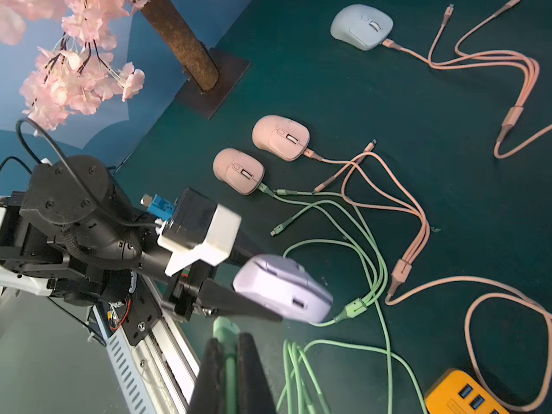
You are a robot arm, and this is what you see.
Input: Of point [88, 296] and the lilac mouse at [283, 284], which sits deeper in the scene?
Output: I'd go with point [88, 296].
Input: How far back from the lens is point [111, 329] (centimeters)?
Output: Approximately 49 cm.
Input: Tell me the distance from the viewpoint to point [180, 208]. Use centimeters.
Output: It's 20 cm away.
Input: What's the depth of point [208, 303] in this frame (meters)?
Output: About 0.24 m from the camera.
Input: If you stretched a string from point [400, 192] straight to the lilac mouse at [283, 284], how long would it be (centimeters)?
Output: About 28 cm.
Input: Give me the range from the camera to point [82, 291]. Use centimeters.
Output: Maybe 40 cm.
